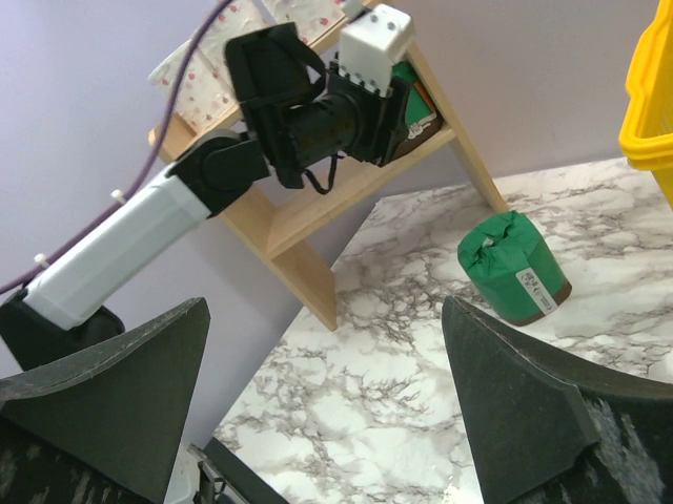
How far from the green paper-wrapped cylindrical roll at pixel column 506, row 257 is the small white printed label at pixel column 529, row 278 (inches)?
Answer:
1.5 in.
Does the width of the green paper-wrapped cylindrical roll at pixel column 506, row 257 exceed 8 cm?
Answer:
Yes.
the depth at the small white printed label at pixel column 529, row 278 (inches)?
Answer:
19.6 in.
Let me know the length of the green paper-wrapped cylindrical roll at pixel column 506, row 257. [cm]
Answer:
14.8 cm.
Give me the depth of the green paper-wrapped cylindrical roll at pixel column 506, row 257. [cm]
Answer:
50.2 cm.
